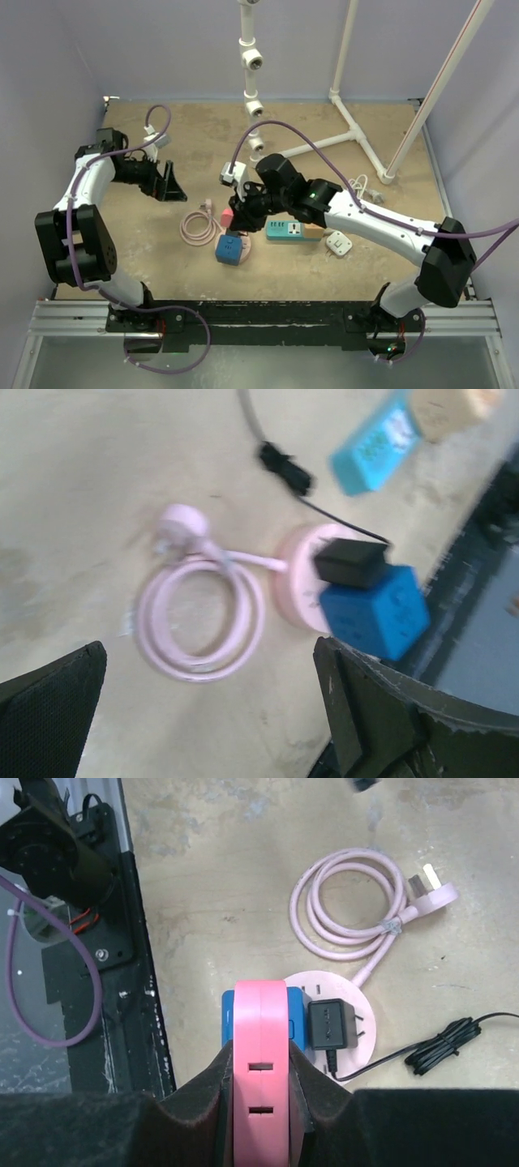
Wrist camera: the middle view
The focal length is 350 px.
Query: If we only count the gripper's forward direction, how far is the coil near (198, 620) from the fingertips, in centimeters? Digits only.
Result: 8.6
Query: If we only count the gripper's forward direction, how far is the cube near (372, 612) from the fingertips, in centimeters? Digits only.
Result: 8.0
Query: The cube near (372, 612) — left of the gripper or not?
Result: No
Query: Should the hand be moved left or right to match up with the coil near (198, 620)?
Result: left
